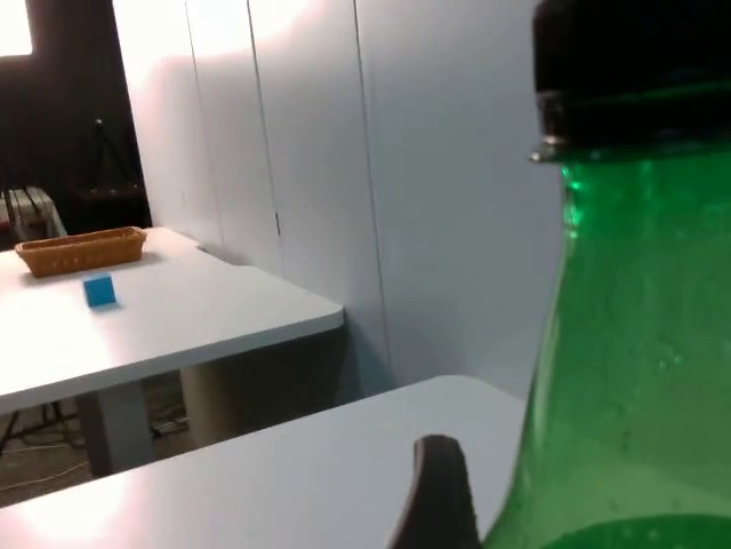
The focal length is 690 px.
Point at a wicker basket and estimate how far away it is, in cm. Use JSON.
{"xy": [83, 251], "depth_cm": 167.5}
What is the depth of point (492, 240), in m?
0.710
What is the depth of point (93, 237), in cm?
177.9
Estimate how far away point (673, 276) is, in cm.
10.0
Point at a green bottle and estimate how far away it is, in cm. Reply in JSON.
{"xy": [623, 379], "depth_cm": 10.6}
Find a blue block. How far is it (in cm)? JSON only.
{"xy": [98, 292], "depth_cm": 132.3}
